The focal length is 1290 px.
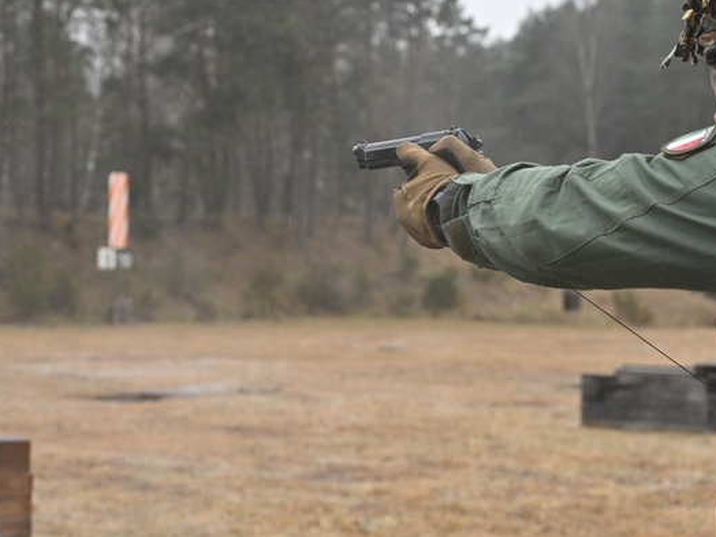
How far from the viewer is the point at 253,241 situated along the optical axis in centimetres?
4500

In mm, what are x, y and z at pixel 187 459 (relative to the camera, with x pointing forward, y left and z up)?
(10640, 1390, -1569)

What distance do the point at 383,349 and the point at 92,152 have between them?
2788 centimetres

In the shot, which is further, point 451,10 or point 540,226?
point 451,10

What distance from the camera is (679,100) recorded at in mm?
41512

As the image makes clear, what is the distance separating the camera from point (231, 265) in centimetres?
4242

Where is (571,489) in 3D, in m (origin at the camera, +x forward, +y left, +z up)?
(9.09, -1.52, -1.58)

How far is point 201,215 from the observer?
46481 mm

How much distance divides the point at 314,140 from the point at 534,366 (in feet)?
77.7

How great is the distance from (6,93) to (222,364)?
23.1 meters

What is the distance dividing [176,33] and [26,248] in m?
9.01

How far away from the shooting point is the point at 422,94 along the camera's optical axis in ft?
163

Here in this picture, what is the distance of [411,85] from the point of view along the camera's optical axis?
44.2 metres

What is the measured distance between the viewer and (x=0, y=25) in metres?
41.6

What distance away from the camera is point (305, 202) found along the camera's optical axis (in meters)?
44.7

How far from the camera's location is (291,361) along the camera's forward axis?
21.3m

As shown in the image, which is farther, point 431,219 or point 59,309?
point 59,309

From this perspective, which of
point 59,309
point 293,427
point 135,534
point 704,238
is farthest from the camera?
point 59,309

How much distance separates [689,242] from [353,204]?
172ft

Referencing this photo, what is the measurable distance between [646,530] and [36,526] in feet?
12.1

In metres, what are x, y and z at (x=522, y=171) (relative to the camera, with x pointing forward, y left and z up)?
(2.16, -0.28, 0.16)

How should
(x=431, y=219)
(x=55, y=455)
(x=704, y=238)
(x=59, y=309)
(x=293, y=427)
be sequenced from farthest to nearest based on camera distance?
(x=59, y=309) → (x=293, y=427) → (x=55, y=455) → (x=431, y=219) → (x=704, y=238)

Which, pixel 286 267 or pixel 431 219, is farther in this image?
pixel 286 267
